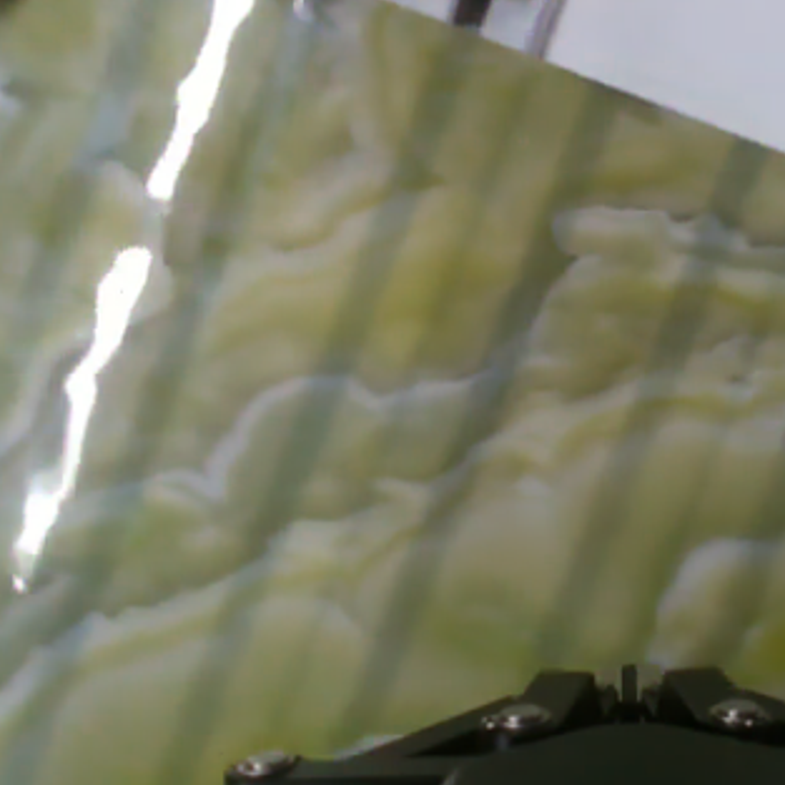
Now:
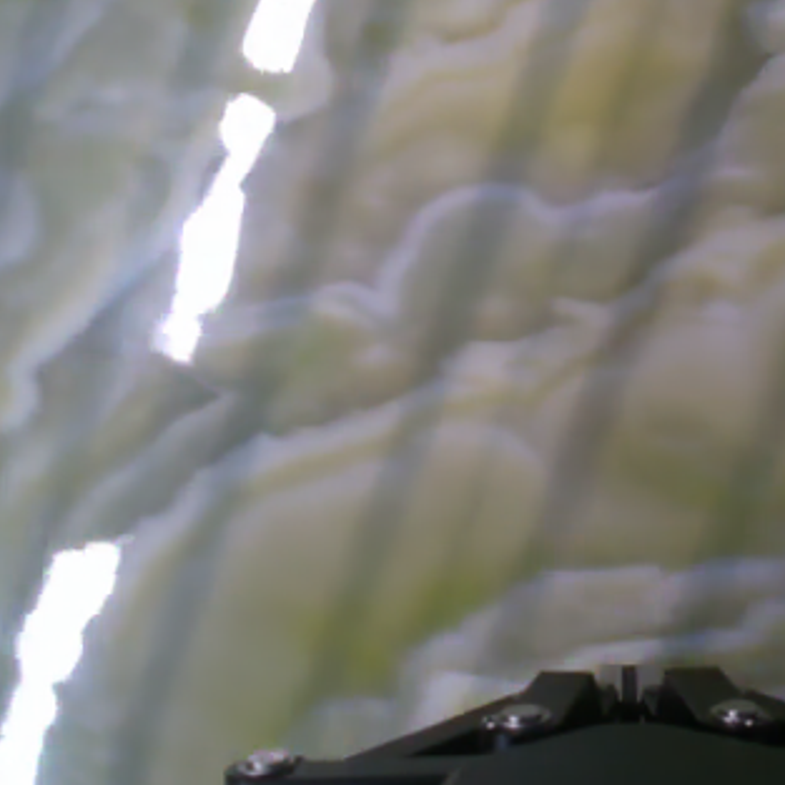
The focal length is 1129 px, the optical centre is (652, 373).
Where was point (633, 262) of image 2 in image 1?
[450, 443]
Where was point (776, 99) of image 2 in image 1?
[575, 297]
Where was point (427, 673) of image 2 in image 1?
out of view
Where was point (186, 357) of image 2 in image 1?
[27, 543]
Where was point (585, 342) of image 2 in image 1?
[406, 518]
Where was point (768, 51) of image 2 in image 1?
[572, 255]
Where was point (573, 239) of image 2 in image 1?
[394, 424]
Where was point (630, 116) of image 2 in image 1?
[446, 313]
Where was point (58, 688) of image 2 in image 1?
out of view
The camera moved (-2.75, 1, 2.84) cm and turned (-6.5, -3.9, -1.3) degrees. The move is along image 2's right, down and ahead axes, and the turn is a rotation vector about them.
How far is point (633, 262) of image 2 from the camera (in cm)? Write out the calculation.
Match in image 1: (450, 443)
Lens distortion: small
Corrected for the turn = (450, 443) rotated by (6.5, 3.9, 1.3) degrees = (529, 311)
Disparity in x = 529 - 633 = -104 px
Pixels from centre = 529 - 652 = -123 px
Depth = (focal length * move right - pixels from centre * move ahead) / disparity = (1129 * (-2.75) - (-123) * 2.84) / (-104) = (-3104.75 - (-349.32)) / (-104) = -2755.43 / (-104) = 26.5 cm
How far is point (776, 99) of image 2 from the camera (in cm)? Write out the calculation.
Match in image 1: (575, 297)
Lens distortion: small
Corrected for the turn = (575, 297) rotated by (6.5, 3.9, 1.3) degrees = (655, 166)
Disparity in x = 655 - 776 = -121 px
Pixels from centre = 655 - 652 = 3 px
Depth = (focal length * move right - pixels from centre * move ahead) / disparity = (1129 * (-2.75) - 3 * 2.84) / (-121) = (-3104.75 - 8.52) / (-121) = -3113.27 / (-121) = 25.7 cm
